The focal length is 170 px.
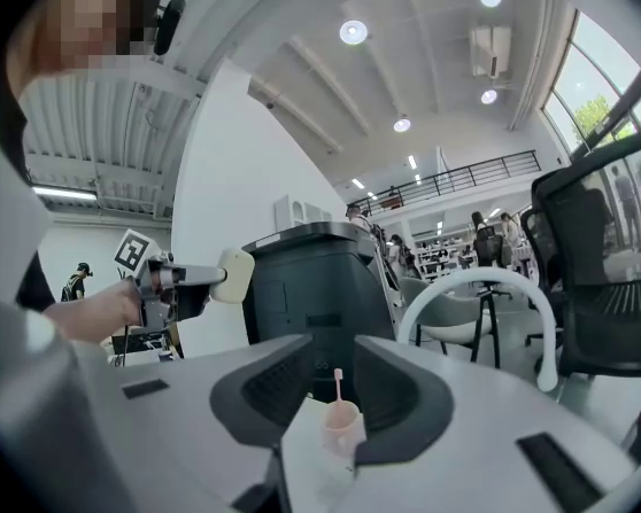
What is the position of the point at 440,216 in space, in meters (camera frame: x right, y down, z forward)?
(3.943, -1.316, 4.812)

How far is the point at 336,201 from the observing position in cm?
344.8

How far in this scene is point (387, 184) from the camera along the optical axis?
558.8 cm

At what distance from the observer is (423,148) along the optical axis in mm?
4362

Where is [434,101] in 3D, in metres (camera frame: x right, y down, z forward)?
(3.271, -4.610, 3.327)

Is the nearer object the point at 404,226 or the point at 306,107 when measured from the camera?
the point at 306,107

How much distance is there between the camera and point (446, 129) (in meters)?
3.76

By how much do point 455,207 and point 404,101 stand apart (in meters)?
3.53

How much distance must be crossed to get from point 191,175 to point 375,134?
20.113ft

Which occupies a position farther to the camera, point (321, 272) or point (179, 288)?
point (321, 272)

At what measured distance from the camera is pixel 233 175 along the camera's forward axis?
754 mm

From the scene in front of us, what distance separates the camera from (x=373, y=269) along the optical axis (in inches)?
25.04

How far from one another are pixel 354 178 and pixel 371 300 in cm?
608.4

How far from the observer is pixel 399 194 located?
518.1cm

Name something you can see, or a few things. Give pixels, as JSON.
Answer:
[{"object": "pink cup", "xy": [339, 424]}]

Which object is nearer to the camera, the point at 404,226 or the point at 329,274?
the point at 329,274

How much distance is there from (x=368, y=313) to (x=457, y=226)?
20.412ft

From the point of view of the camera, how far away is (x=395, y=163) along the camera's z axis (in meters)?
4.95
